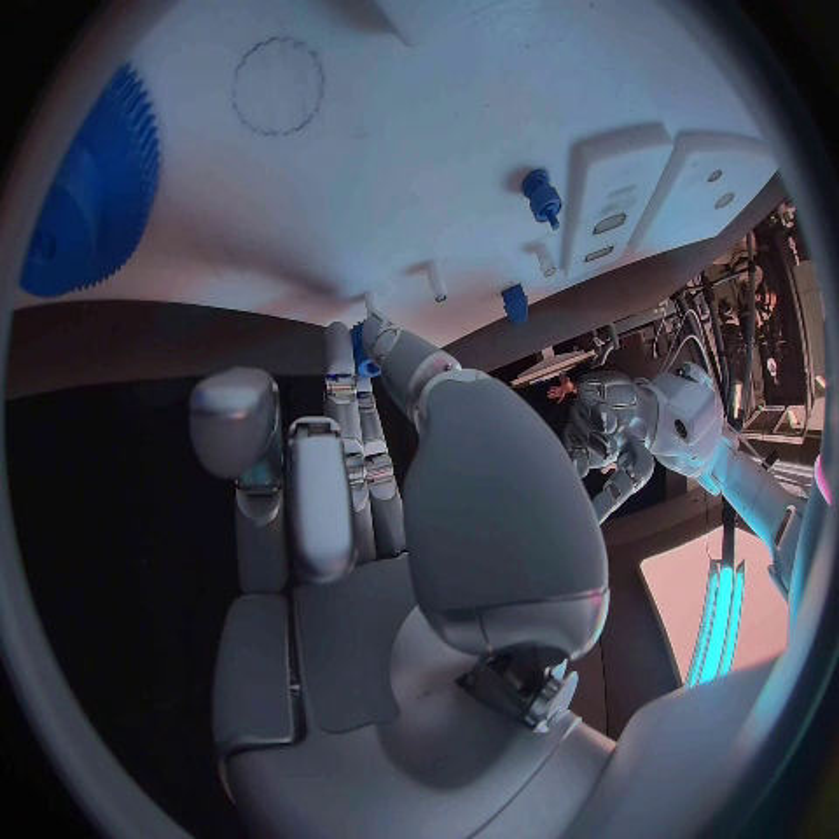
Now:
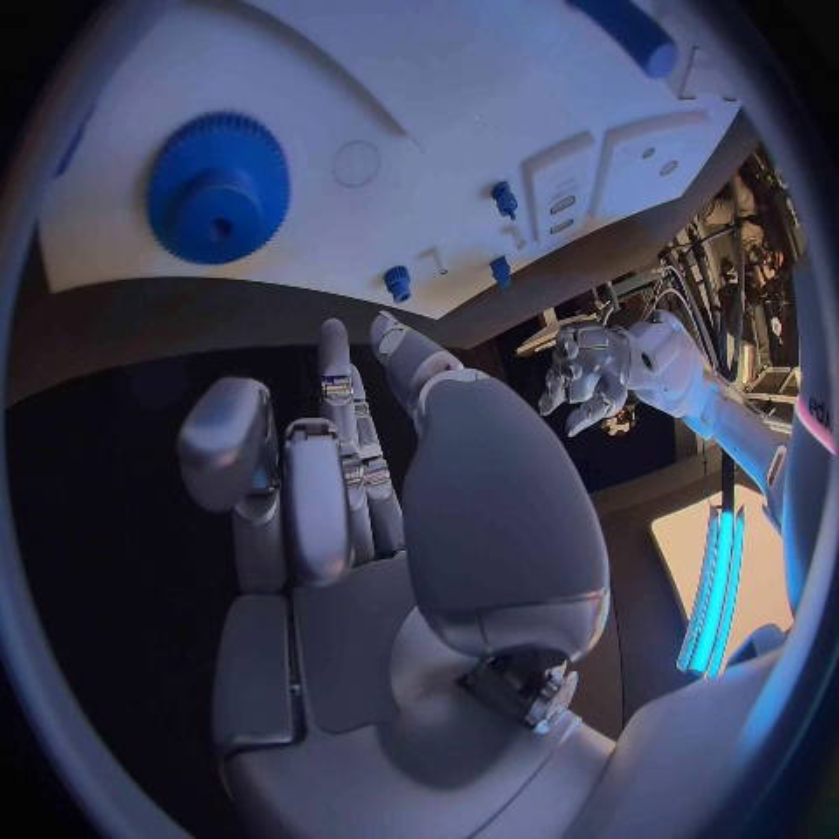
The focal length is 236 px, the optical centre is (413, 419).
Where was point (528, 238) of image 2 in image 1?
[557, 264]
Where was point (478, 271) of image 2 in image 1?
[484, 301]
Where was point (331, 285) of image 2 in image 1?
[275, 307]
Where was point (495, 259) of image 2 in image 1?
[509, 287]
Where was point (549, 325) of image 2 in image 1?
[546, 360]
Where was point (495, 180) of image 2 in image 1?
[531, 163]
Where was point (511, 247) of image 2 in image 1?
[534, 273]
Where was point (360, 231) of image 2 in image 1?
[306, 223]
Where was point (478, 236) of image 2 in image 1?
[492, 252]
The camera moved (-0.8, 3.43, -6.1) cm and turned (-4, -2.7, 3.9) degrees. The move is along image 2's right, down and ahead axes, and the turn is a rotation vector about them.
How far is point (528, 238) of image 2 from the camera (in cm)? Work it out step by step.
Same point in image 1: (557, 264)
Lens distortion: too large to triangulate
Depth ≈ 20.1 cm
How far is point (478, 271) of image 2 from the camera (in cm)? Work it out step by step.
Same point in image 1: (484, 301)
Lens distortion: too large to triangulate
Depth ≈ 24.7 cm
